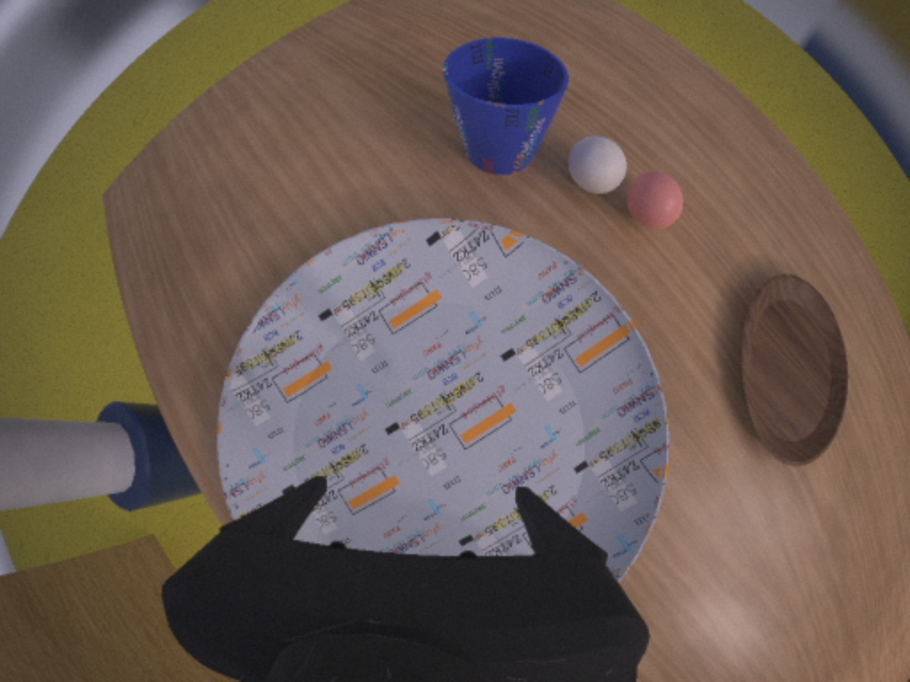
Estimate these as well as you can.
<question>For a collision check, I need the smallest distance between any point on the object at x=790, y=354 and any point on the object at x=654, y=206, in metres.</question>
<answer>0.08</answer>
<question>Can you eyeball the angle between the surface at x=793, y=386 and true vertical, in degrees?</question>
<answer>90</answer>
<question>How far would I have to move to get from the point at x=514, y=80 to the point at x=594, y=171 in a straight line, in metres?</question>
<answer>0.08</answer>
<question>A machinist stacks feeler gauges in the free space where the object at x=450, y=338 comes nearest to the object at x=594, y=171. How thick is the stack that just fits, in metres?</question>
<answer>0.06</answer>
